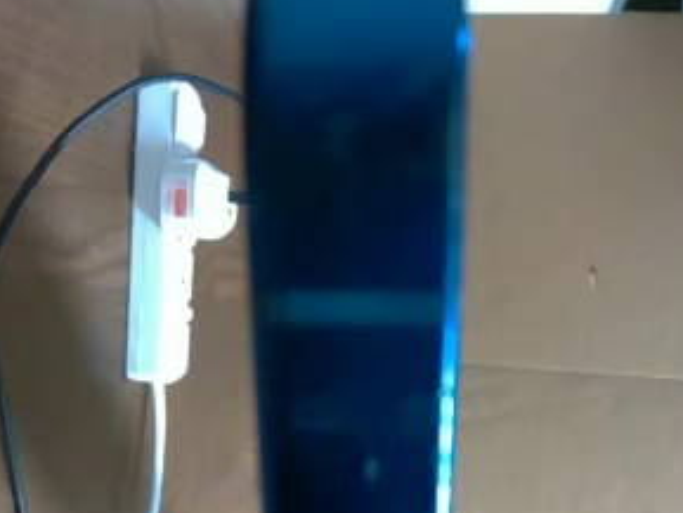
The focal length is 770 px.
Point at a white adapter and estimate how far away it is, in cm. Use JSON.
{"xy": [185, 211], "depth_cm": 49.6}
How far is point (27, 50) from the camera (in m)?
0.389
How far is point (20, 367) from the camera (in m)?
0.405
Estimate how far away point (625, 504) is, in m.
0.894
